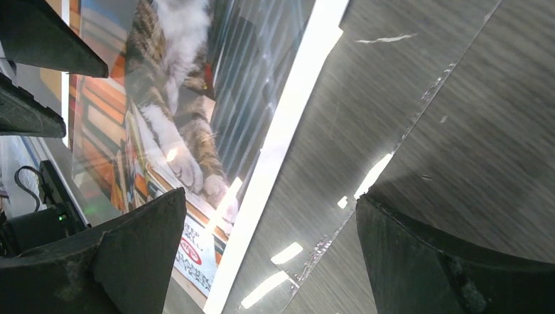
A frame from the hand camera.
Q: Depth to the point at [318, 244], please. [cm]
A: Roughly 17.2 centimetres from the viewpoint.
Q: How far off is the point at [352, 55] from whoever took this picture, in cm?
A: 14.0 centimetres from the camera.
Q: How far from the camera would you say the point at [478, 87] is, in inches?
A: 4.5 inches.
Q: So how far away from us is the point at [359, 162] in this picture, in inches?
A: 5.8 inches, roughly.
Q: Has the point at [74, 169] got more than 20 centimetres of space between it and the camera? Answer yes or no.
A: Yes.
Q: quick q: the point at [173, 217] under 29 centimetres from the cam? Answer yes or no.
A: Yes.
